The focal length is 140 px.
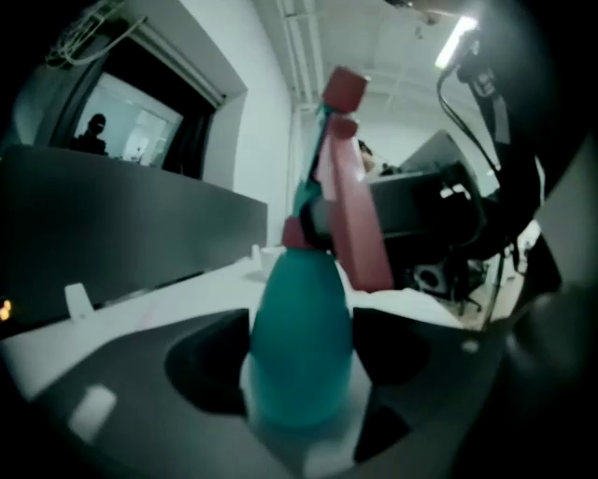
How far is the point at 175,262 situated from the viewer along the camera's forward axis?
0.255m

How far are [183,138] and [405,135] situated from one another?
2.627 meters

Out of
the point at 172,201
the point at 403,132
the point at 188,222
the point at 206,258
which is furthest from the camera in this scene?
the point at 403,132

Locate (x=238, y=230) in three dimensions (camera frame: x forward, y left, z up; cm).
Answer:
(47.4, 21.9, 3.1)

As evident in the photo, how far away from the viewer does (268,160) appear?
1058 millimetres

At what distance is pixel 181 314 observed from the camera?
16.8 centimetres

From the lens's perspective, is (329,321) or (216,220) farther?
(216,220)

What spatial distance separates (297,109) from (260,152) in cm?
140.5

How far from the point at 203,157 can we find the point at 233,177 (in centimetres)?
27.7

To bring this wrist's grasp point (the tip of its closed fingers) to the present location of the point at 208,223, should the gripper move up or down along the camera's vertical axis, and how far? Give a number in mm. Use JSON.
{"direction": "up", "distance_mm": 98}

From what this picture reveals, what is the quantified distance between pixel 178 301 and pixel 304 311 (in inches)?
10.90

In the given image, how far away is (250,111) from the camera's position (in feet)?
2.257

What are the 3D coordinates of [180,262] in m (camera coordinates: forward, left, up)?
(0.269, 0.280, -0.054)

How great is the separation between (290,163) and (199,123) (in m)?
1.181

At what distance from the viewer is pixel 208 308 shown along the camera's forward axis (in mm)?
202

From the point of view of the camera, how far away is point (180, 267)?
0.269 m

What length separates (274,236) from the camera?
1303 millimetres

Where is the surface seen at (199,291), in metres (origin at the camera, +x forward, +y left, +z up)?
(0.250, 0.213, -0.110)

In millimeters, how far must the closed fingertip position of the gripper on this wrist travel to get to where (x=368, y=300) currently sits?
211

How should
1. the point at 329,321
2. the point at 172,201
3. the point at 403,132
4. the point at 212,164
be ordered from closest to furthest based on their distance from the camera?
the point at 329,321 < the point at 172,201 < the point at 212,164 < the point at 403,132

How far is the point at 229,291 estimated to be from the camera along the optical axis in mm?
272

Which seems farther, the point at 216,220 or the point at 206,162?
the point at 206,162

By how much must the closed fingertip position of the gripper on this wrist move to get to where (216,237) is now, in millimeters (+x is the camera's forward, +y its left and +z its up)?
(267, 255, 60)

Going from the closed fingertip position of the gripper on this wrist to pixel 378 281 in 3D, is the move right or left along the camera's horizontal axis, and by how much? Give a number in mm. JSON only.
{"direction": "right", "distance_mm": 18}

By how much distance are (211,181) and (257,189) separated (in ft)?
1.032

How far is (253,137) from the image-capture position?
2.558 ft

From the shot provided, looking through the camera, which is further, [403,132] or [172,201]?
[403,132]
